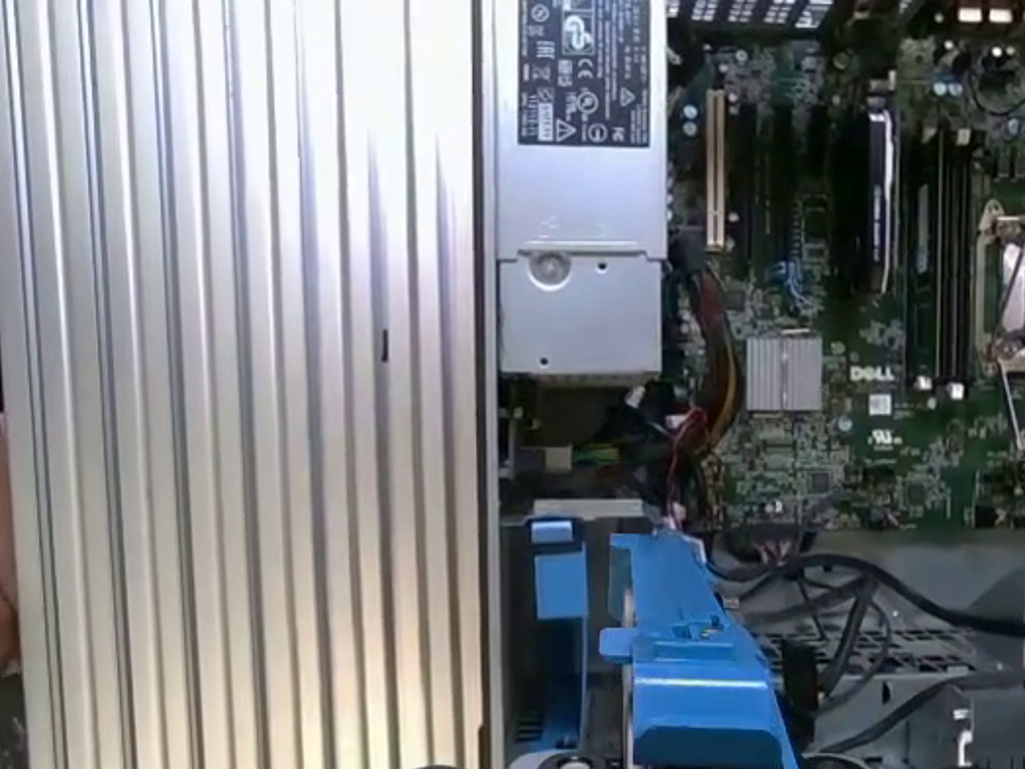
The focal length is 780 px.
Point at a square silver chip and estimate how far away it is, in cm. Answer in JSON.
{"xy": [780, 363], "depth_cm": 45.4}
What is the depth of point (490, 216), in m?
0.298
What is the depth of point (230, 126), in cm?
45.8
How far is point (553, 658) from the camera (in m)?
0.373
